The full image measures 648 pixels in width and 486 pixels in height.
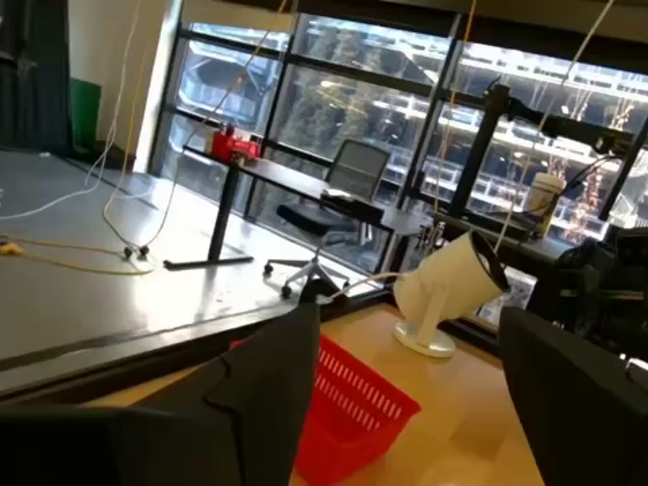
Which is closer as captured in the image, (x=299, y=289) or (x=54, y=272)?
(x=54, y=272)

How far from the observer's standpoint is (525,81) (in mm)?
3138

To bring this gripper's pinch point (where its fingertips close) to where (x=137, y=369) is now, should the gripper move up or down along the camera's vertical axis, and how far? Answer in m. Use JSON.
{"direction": "down", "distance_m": 0.094}

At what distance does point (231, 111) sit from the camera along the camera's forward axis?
4.617 m

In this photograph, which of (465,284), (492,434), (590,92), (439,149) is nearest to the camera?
(492,434)

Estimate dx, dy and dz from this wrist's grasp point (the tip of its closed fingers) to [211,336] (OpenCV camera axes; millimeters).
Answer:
(-142, 82, 381)

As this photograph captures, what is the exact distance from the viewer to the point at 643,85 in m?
2.754

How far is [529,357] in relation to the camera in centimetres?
8.3

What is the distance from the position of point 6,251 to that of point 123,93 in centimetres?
291.8

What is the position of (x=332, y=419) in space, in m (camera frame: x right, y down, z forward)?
(0.010, 0.175, 0.433)

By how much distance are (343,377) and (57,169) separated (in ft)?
15.446

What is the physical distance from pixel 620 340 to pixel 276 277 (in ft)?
9.104

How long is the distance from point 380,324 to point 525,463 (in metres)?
0.307

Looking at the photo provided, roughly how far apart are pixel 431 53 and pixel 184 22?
2804 mm

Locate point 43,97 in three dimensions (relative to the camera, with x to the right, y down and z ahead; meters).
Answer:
(-2.681, -1.398, 4.476)

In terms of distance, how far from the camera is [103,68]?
479.9cm

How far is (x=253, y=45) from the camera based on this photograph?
441.3 cm

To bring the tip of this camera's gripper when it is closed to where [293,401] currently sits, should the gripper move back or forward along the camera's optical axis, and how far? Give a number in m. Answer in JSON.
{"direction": "back", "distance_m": 0.024}

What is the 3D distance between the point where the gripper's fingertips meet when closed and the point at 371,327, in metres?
0.591

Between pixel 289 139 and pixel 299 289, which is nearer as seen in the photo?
pixel 299 289

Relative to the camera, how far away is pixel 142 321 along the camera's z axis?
2190 millimetres

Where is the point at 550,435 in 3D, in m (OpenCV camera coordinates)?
(0.042, 0.036, 0.076)

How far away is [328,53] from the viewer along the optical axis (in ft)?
13.137

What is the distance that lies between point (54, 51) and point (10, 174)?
1.472m

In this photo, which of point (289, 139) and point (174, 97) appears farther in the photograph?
point (174, 97)

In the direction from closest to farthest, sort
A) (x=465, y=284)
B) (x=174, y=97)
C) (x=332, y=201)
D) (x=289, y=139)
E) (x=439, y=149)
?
(x=465, y=284), (x=332, y=201), (x=439, y=149), (x=289, y=139), (x=174, y=97)

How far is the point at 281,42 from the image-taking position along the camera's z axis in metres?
4.247
